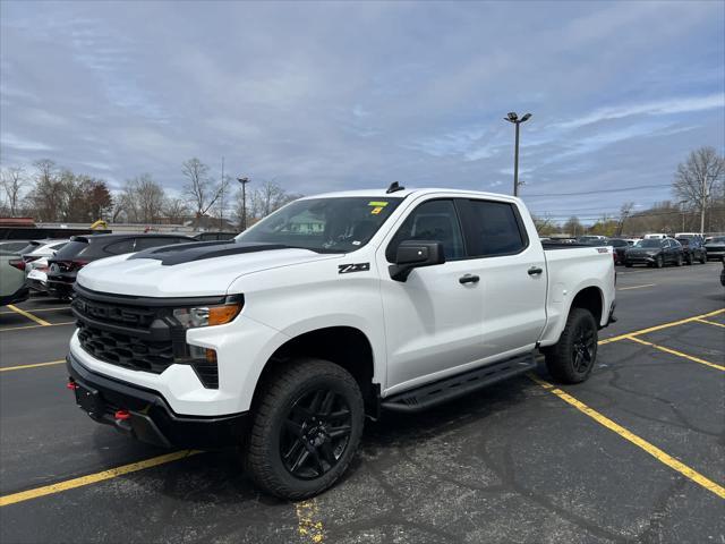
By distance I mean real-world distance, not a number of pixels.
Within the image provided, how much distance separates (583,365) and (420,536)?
3.56 metres

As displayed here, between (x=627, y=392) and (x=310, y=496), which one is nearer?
(x=310, y=496)

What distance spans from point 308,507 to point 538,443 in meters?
1.95

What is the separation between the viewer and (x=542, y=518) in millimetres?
2965

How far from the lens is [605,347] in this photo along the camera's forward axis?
24.5 feet

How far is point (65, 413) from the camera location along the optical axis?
15.3 feet

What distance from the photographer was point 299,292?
9.61 feet

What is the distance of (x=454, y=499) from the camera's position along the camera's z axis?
10.4 ft

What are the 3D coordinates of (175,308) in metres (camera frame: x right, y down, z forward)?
(-0.98, 0.19, 2.67)

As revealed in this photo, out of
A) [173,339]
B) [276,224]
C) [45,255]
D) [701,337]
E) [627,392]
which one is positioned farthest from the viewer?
[45,255]

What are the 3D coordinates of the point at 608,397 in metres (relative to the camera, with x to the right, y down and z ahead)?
(2.50, 1.27, 5.19)

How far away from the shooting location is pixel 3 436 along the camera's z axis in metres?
4.14

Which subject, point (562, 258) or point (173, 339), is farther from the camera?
point (562, 258)

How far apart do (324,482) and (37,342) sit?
682 centimetres

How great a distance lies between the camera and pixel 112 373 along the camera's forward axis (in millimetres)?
2920

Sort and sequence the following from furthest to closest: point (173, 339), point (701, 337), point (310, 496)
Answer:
1. point (701, 337)
2. point (310, 496)
3. point (173, 339)

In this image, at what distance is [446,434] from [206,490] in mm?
1903

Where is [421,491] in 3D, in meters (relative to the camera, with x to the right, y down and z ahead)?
(0.38, 1.40, 3.26)

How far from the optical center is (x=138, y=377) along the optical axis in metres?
2.76

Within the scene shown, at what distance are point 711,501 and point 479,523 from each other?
1510 mm

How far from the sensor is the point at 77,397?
3.17 meters

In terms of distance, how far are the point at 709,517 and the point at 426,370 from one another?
1.87m
